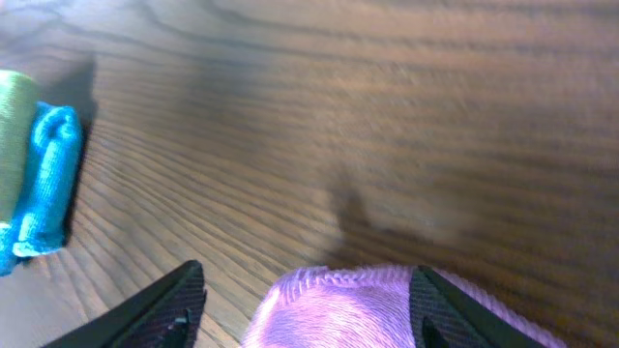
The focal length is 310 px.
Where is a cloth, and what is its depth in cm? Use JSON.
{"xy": [17, 87], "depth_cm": 25.7}
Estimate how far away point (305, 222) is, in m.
0.141
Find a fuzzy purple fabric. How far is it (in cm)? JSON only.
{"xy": [327, 308], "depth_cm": 12.2}
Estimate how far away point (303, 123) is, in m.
0.151
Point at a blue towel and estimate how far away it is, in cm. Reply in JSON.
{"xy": [33, 237], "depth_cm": 24.4}
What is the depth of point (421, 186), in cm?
11.6
